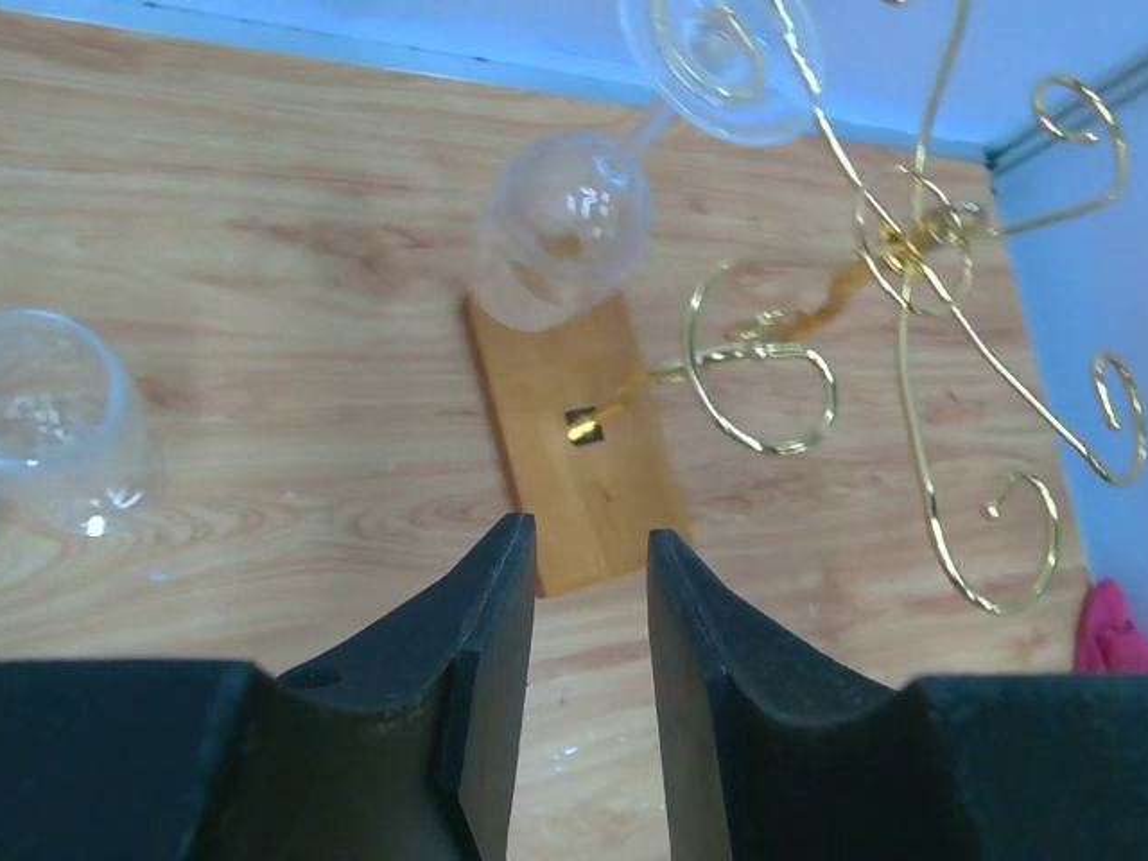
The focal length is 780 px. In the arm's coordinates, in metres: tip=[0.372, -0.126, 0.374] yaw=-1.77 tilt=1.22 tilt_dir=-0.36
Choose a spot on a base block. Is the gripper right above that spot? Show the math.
Base block: pixel (596, 488)
Spot straight below the gripper: (342, 634)
Gap right in the picture ~ 0.155 m
Gap up in the picture ~ 0.104 m
Picture right, in the arm's axes = (cos(yaw), sin(yaw)) = (cos(-1.77), sin(-1.77)) = (-0.198, -0.980)
Picture up, in the arm's axes = (-sin(yaw), cos(yaw)) = (0.980, -0.198)
Move = gap right * picture right + gap up * picture up = 0.155 * (-0.198, -0.980) + 0.104 * (0.980, -0.198) = (0.071, -0.172) m
Goal = tip + move = (0.372, -0.126) + (0.071, -0.172) = (0.443, -0.298) m
Length of the move = sqrt(0.071**2 + (-0.172)**2) = 0.186 m
Lined up (within 0.02 m)? 0.186 >= 0.02, so no
